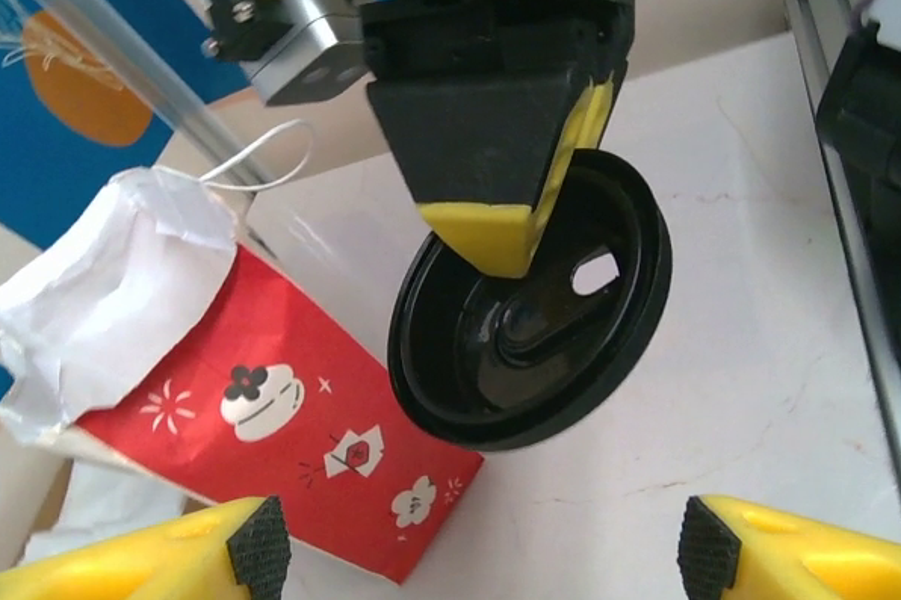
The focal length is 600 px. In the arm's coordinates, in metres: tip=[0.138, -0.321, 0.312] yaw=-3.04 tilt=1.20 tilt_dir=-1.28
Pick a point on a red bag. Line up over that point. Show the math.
Red bag: pixel (269, 404)
Going straight down, the gripper lands: below the picture
Error right in the picture ≈ -0.164 m
Error up in the picture ≈ 0.120 m
Picture right, in the arm's axes = (cos(yaw), sin(yaw)) = (cos(-3.04), sin(-3.04)) = (-0.995, -0.101)
Picture up, in the arm's axes = (-sin(yaw), cos(yaw)) = (0.101, -0.995)
Move = error right × picture right + error up × picture up = -0.164 × (-0.995, -0.101) + 0.120 × (0.101, -0.995) = (0.175, -0.103) m
Goal = tip + move = (0.138, -0.321) + (0.175, -0.103) = (0.313, -0.424) m
Distance to move = √(0.175² + (-0.103)²) = 0.203 m
Lined up already (within 0.02 m)? 0.203 ≥ 0.02, so no
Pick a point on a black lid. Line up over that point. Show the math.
Black lid: pixel (498, 363)
Going straight down, the gripper lands: below the picture
Error right in the picture ≈ -0.020 m
Error up in the picture ≈ 0.071 m
Picture right, in the arm's axes = (cos(yaw), sin(yaw)) = (cos(-3.04), sin(-3.04)) = (-0.995, -0.101)
Picture up, in the arm's axes = (-sin(yaw), cos(yaw)) = (0.101, -0.995)
Move = error right × picture right + error up × picture up = -0.020 × (-0.995, -0.101) + 0.071 × (0.101, -0.995) = (0.027, -0.069) m
Goal = tip + move = (0.138, -0.321) + (0.027, -0.069) = (0.165, -0.390) m
Distance to move = √(0.027² + (-0.069)²) = 0.074 m
Lined up already (within 0.02 m)? 0.074 ≥ 0.02, so no
